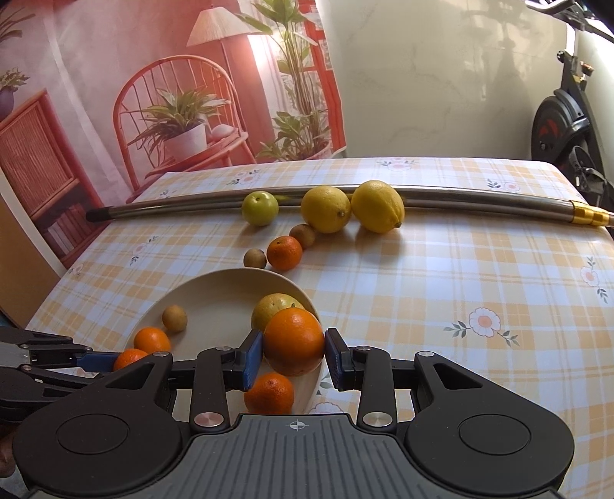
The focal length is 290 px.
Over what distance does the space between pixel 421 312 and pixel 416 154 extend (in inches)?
52.57

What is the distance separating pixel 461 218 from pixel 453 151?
121.0 cm

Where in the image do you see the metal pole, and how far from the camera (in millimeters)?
[461, 195], 299 millimeters

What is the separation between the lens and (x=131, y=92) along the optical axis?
0.593 m

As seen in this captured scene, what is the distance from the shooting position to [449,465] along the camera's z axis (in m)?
0.039

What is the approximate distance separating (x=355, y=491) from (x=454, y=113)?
1504 millimetres

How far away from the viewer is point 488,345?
190 millimetres

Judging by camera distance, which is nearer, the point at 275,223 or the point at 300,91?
the point at 275,223

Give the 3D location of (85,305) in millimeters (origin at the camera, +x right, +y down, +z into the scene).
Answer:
(-325, 58, 357)

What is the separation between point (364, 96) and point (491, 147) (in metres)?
0.699

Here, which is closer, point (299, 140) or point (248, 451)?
point (248, 451)

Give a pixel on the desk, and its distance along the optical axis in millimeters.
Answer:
(441,276), 254 millimeters

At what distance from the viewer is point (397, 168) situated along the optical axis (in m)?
0.426

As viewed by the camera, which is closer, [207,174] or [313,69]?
[207,174]

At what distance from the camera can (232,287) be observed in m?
0.289

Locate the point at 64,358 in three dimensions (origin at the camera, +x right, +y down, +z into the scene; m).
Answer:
(-0.193, 0.076, 0.174)

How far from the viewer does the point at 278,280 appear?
267 millimetres

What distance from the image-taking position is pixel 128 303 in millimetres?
336

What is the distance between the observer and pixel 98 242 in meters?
0.499
